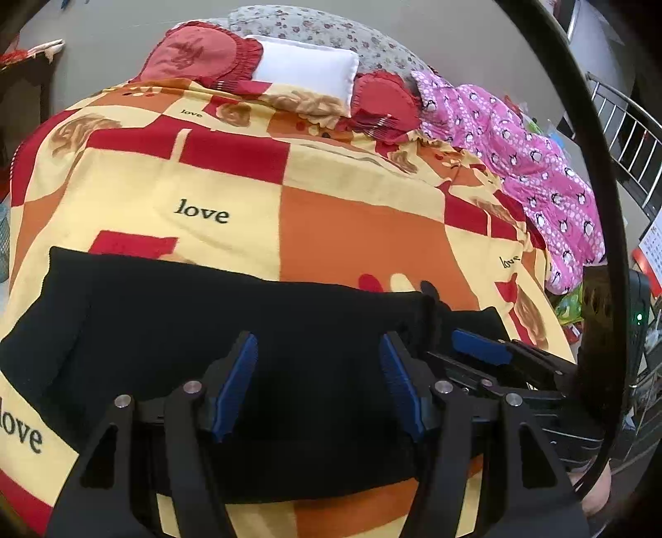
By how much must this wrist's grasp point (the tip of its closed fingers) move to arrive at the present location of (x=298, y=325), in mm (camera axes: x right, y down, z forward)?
(-12, -1, 22)

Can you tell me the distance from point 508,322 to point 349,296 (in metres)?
0.274

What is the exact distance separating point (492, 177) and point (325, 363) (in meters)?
1.076

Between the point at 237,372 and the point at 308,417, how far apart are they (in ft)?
0.183

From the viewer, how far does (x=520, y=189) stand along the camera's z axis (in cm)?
75.0

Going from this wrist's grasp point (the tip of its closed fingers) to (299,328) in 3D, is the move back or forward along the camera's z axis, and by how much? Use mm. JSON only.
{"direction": "forward", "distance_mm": 21}

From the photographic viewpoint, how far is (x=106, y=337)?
0.342 ft

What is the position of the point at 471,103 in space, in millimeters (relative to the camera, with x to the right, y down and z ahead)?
(785, -855, 914)

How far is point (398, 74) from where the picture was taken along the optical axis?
72.3 centimetres

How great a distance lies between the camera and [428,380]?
7.9 cm

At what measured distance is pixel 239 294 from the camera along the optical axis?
157 millimetres

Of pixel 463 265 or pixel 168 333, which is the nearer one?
pixel 168 333

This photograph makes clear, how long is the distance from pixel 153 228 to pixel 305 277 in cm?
14.7

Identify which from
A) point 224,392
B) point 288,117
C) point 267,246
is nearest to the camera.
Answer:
point 224,392

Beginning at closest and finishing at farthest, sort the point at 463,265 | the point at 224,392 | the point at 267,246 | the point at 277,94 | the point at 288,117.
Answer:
1. the point at 224,392
2. the point at 267,246
3. the point at 463,265
4. the point at 277,94
5. the point at 288,117

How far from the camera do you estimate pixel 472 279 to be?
315 millimetres

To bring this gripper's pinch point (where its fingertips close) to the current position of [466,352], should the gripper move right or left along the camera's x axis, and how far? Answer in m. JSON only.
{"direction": "right", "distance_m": 0.120}

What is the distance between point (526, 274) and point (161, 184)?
24.25 inches

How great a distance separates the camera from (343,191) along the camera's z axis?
29.2 cm

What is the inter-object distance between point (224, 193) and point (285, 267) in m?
0.107

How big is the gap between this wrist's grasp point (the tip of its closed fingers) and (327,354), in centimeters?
2.1

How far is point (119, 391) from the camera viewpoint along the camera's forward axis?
0.298 feet

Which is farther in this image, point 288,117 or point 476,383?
point 288,117

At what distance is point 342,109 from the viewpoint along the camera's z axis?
2.142 ft

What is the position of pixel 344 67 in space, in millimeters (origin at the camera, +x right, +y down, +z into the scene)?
(85, -671, 640)

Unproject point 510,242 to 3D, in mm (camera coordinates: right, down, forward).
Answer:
(404, -59, 421)

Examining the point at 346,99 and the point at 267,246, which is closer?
the point at 267,246
